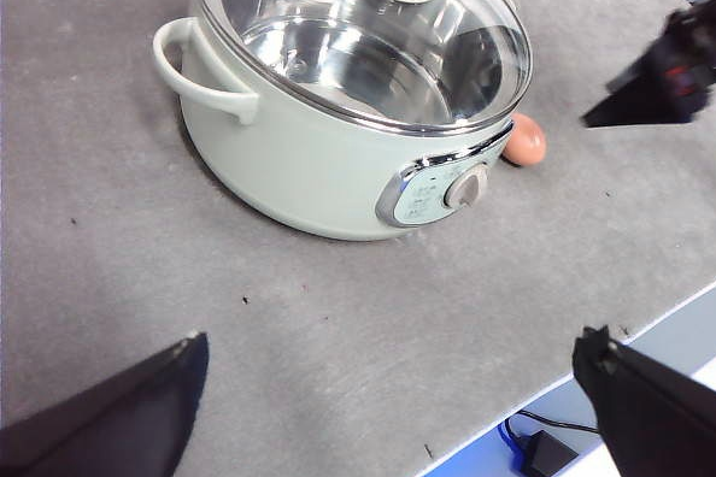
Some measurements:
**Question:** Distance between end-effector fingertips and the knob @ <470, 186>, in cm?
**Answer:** 26 centimeters

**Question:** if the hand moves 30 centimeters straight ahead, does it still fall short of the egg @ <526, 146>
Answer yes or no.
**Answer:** Yes

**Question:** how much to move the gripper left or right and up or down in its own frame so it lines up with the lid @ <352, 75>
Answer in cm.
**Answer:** Left: 4 centimeters; up: 4 centimeters

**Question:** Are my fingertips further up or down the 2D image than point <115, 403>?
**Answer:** Up

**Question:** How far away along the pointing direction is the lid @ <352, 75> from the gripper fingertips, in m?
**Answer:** 0.40 meters

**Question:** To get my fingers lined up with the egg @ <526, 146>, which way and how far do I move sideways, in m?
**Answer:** Right: 0.13 meters

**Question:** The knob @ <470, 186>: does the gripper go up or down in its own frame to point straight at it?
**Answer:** Down

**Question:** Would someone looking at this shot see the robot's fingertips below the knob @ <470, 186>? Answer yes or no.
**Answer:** Yes

